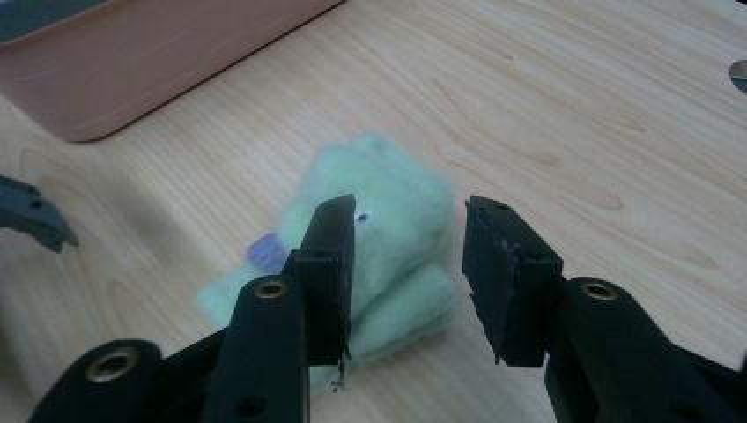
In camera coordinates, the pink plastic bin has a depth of 0.202 meters.
